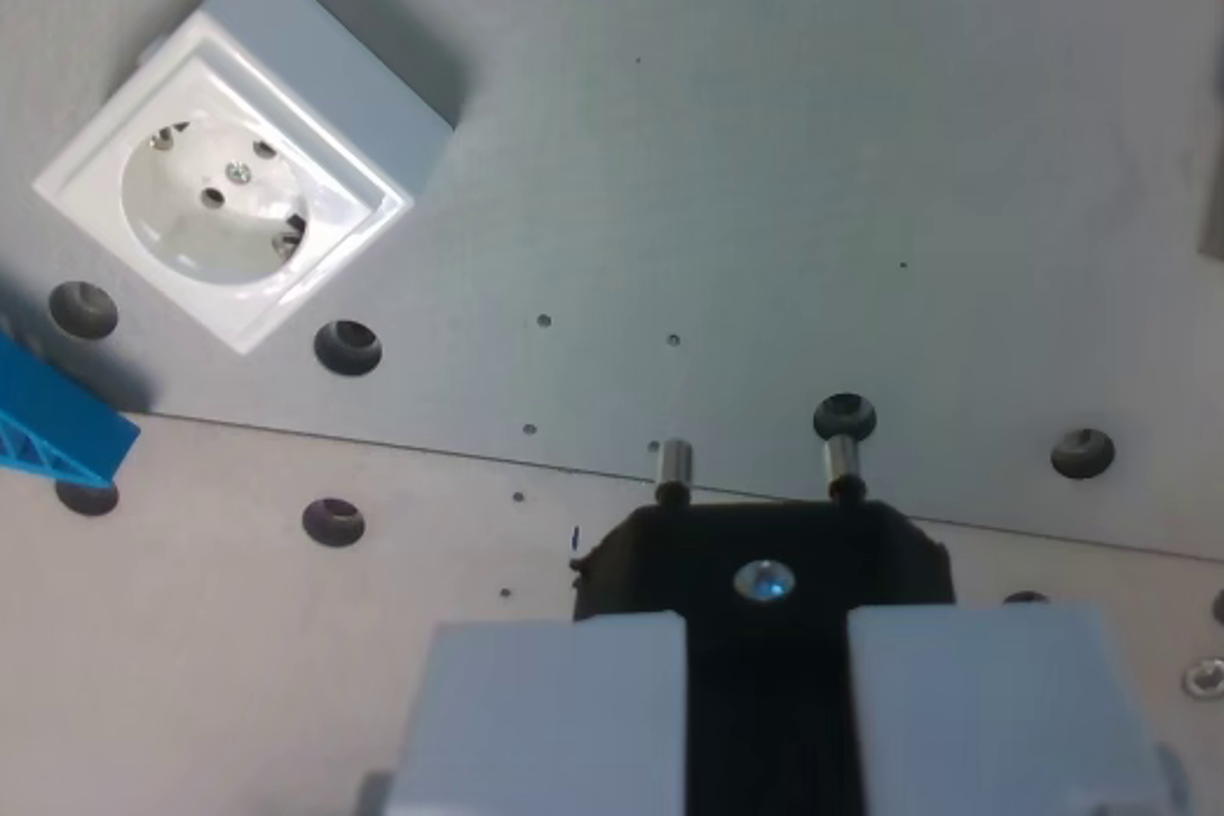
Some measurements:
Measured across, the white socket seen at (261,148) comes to 72 mm.
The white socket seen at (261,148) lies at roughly 331 mm from the camera.
